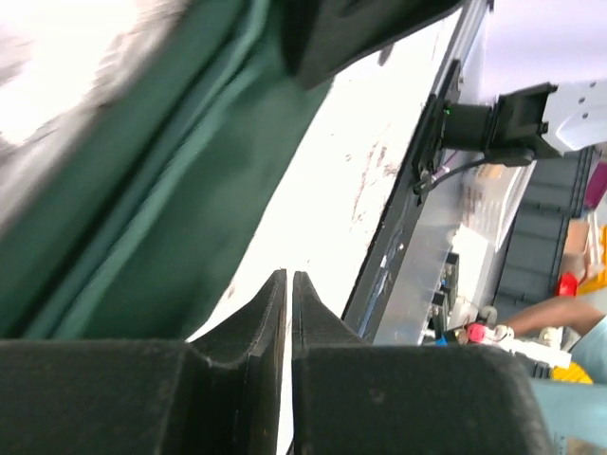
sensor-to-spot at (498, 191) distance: 29.9 inches.
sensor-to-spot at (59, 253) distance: 4.3 inches.
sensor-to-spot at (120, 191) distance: 4.8 inches.
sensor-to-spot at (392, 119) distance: 14.1 inches.
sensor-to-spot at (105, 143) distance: 4.5 inches.
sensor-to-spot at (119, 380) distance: 1.2 inches.
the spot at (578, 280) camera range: 82.2 inches.
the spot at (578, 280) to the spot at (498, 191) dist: 70.6 inches.
